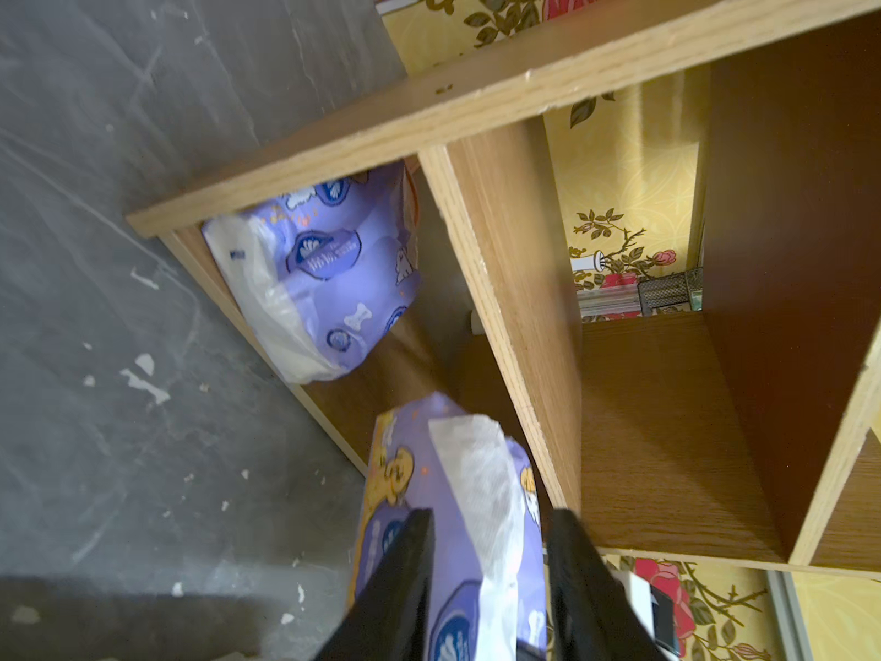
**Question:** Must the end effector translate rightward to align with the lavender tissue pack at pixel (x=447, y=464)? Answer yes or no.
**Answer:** no

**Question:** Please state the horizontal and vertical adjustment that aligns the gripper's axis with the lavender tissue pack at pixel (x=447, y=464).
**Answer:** Move 17 millimeters left and 41 millimeters down.

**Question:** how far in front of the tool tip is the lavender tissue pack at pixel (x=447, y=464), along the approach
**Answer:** About 59 millimeters, forward only.

